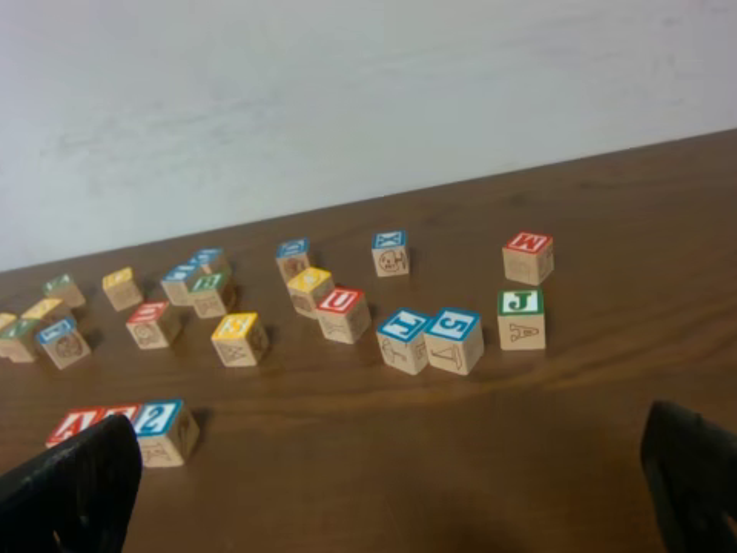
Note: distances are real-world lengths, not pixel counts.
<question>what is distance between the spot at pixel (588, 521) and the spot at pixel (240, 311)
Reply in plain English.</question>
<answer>Going straight from the spot at pixel (588, 521) to the spot at pixel (240, 311) covers 13.2 inches.</answer>
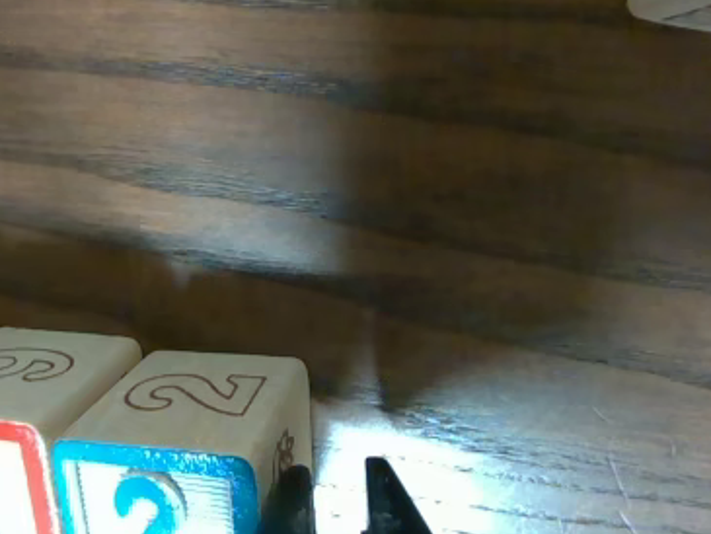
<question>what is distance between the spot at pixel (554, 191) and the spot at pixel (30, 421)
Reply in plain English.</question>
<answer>Going straight from the spot at pixel (554, 191) to the spot at pixel (30, 421) covers 3.2 inches.</answer>
